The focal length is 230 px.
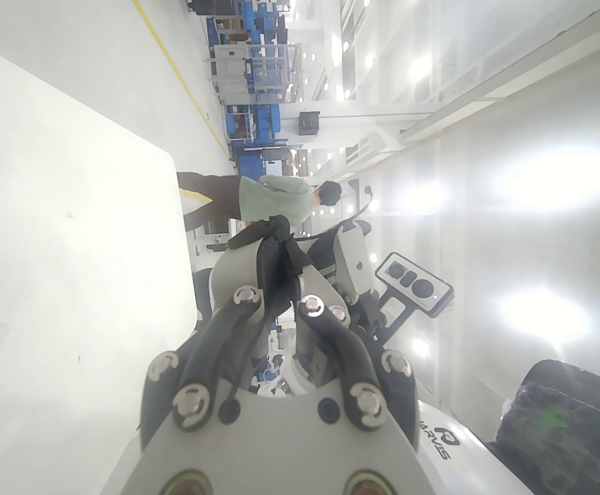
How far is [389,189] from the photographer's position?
229.16 inches

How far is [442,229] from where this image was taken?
4582 mm

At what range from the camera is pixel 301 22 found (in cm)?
527.6

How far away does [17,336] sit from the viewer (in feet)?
0.782

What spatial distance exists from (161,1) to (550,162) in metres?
4.995

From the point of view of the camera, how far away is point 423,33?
418.2cm

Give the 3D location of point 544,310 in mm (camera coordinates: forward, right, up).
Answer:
(3341, 3272, -842)

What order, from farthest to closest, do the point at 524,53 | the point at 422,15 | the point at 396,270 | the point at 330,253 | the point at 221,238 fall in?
the point at 422,15 > the point at 524,53 > the point at 221,238 > the point at 396,270 > the point at 330,253

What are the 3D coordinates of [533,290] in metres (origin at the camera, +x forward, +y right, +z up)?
(3.428, 3.218, -0.594)

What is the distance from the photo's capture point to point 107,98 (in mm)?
1402

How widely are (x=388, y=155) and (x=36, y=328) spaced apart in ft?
21.429

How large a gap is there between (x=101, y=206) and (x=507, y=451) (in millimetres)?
852

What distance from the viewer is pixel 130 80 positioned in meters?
1.672

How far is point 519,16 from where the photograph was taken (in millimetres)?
3043

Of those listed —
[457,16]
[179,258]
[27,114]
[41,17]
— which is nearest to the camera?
[27,114]

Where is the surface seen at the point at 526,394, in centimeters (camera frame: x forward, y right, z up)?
(48.7, 44.2, -28.9)

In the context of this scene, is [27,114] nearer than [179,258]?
Yes

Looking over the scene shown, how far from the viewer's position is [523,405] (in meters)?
0.476

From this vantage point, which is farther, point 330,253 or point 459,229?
point 459,229

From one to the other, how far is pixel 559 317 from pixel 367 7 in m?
6.455

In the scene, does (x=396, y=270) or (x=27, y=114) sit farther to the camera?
(x=27, y=114)

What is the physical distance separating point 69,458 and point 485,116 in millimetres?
5356

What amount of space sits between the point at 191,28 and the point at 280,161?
137.07 inches
